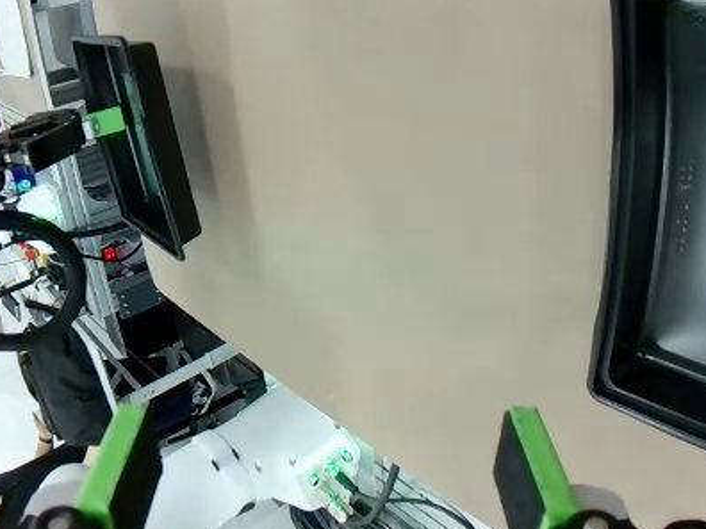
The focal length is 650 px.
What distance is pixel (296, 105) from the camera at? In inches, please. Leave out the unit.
16.4

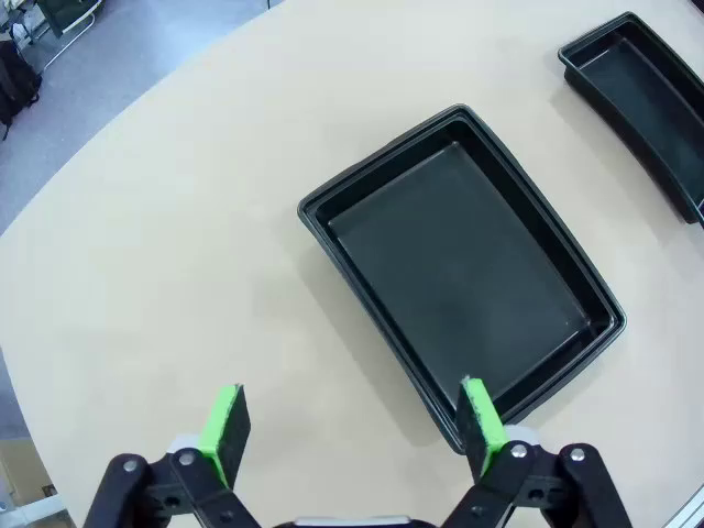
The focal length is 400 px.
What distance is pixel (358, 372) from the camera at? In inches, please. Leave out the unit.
10.1

